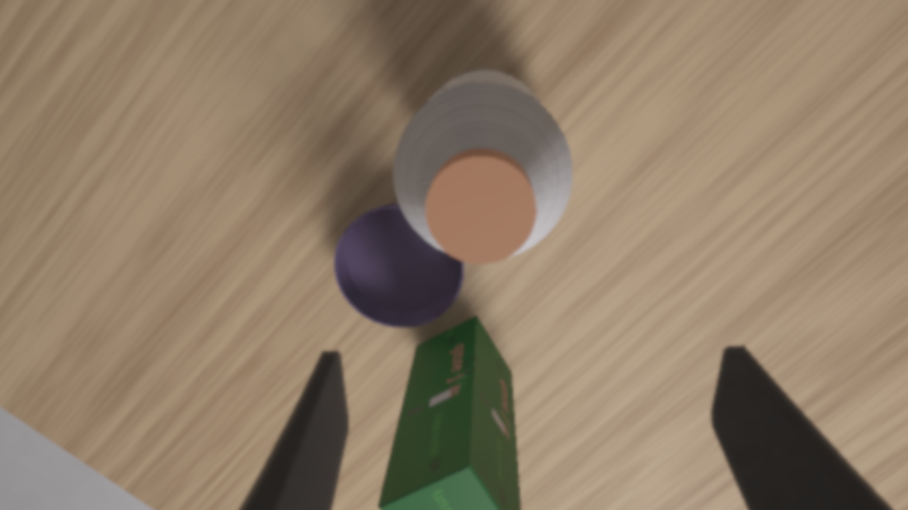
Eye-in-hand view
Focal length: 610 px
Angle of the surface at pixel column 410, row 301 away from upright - 89°
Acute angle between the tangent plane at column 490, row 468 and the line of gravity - 0°
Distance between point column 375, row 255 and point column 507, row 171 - 17.6 cm
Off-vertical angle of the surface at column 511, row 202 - 90°
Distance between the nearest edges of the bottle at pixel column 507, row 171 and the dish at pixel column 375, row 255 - 1.6 cm
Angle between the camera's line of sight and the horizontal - 70°
